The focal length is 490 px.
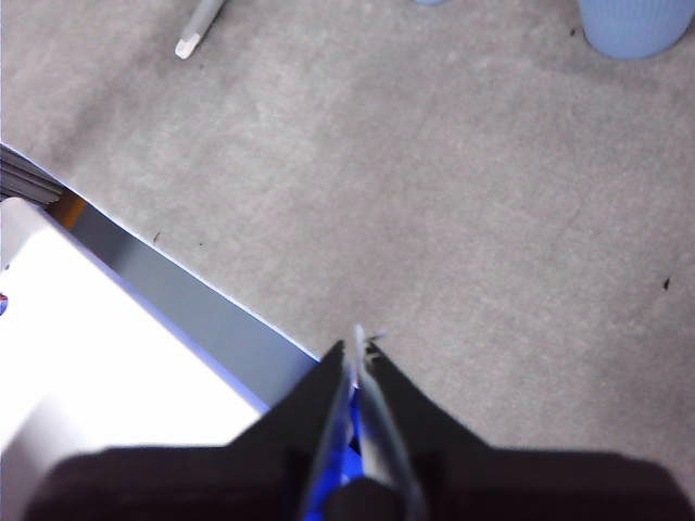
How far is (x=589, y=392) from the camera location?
0.806ft

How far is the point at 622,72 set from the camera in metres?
0.284

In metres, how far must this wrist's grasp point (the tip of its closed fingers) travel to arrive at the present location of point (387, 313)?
0.168

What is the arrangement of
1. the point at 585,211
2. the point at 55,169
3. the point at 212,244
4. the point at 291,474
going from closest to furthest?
the point at 291,474 → the point at 585,211 → the point at 212,244 → the point at 55,169

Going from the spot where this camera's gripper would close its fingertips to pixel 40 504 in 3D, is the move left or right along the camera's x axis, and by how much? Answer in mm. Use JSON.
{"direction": "left", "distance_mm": 34}

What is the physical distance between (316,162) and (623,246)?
20.5 centimetres

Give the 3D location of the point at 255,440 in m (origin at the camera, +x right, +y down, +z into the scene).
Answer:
(-0.017, 0.030, 0.081)

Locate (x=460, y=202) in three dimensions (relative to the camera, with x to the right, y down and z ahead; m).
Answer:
(0.065, -0.035, 0.302)

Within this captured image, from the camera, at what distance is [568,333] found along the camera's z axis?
0.843 ft

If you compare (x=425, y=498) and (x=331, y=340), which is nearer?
(x=425, y=498)

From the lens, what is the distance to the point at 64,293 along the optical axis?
421mm

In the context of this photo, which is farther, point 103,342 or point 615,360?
point 103,342

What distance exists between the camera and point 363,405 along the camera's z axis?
0.113 metres

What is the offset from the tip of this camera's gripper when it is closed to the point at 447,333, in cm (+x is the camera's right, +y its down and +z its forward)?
(5.3, 1.7, 14.8)

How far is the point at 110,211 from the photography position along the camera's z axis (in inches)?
16.86

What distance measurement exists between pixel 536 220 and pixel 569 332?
0.214ft

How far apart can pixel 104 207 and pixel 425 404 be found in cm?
41.7

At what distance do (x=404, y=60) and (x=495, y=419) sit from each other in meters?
0.247

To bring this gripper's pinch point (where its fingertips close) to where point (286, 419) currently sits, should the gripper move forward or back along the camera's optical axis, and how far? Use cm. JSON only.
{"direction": "back", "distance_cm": 4.6}

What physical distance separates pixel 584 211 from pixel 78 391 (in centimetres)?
38.0

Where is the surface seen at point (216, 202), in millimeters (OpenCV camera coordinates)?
(-109, -44, 383)

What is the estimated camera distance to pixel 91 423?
0.367m

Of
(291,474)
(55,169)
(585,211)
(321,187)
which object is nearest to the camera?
(291,474)

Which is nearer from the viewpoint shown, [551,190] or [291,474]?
[291,474]

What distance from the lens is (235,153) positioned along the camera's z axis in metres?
0.390

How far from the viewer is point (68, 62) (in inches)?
20.66

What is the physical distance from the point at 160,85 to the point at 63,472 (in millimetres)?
461
